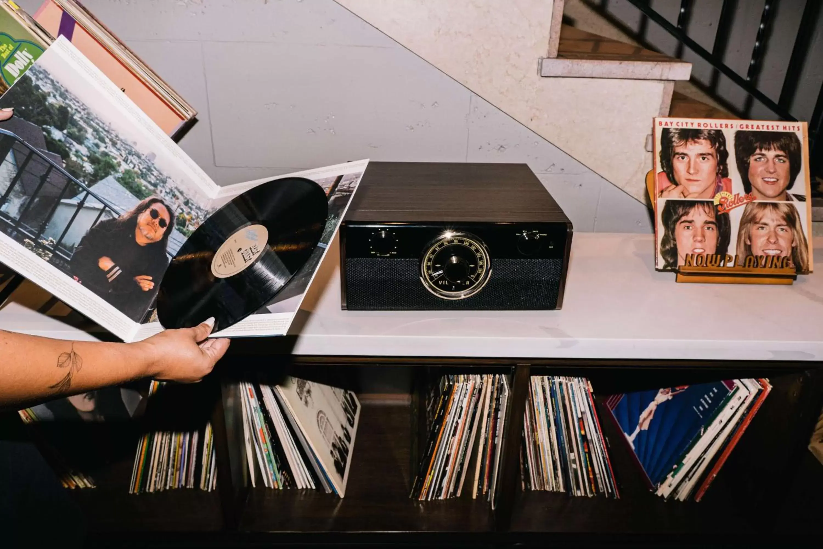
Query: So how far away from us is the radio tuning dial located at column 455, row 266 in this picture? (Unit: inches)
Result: Around 45.5 inches.
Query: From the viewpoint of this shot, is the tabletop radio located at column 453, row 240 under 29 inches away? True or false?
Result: False.
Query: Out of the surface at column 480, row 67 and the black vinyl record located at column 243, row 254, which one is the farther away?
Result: The surface at column 480, row 67.
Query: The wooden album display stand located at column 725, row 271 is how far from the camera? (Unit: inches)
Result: Around 52.0 inches.
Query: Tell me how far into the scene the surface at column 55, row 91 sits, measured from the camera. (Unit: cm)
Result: Around 109.3 centimetres.
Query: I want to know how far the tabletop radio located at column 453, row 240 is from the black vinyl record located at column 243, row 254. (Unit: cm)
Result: Around 33.2 centimetres.
